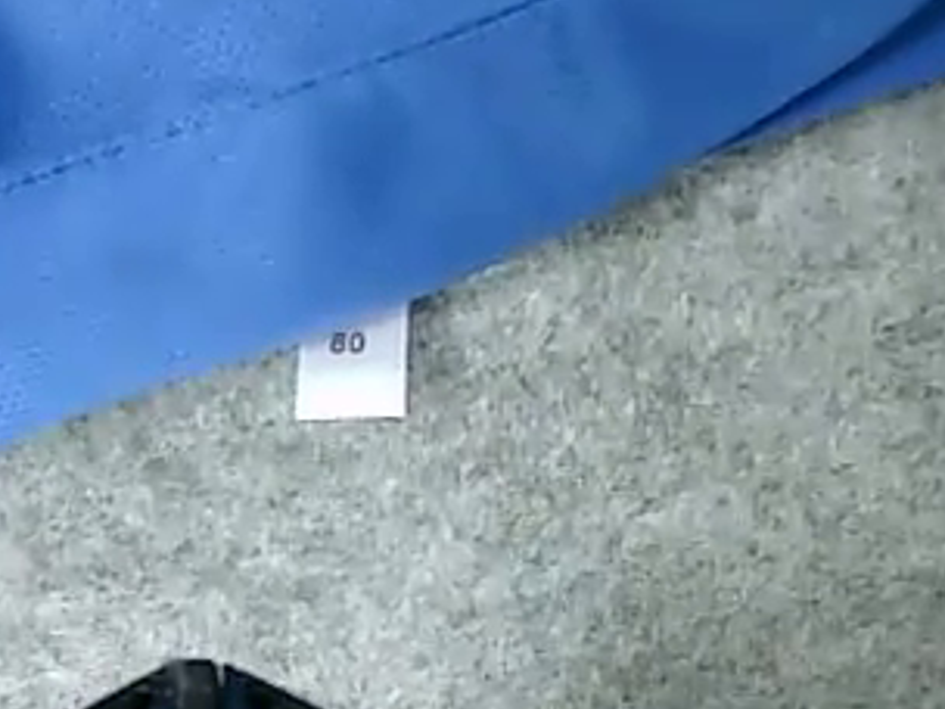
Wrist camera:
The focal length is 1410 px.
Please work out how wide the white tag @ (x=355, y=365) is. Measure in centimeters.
1.4cm

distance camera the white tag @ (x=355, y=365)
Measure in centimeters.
18.3cm

